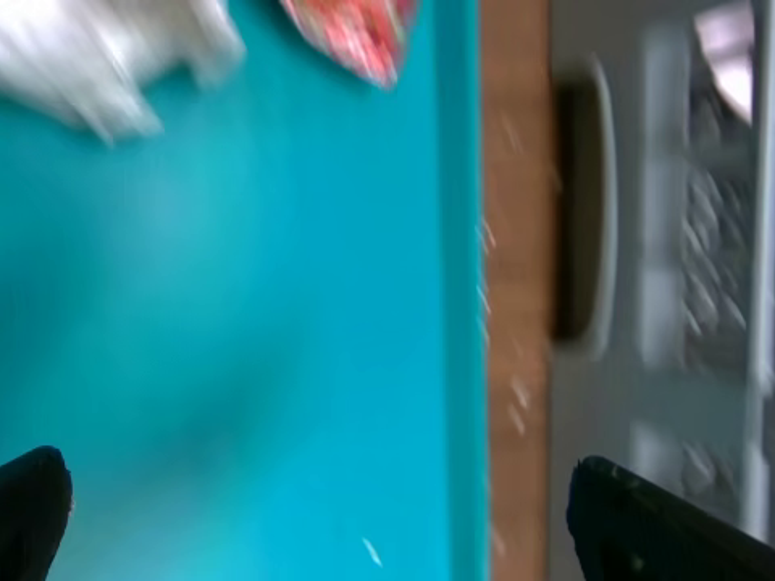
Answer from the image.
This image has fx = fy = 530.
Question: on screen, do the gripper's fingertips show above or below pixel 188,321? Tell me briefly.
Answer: In the image, the gripper's fingertips are below pixel 188,321.

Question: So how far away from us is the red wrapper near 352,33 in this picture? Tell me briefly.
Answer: The camera is 21.8 cm from the red wrapper near 352,33.

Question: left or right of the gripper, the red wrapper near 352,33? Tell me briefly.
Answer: That's right.

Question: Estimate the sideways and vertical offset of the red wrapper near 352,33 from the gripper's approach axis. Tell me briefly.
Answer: Shift 1.4 cm right and 7.3 cm up.

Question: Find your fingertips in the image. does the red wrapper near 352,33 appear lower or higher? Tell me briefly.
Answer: In the image, the red wrapper near 352,33 appears higher than the fingertips.

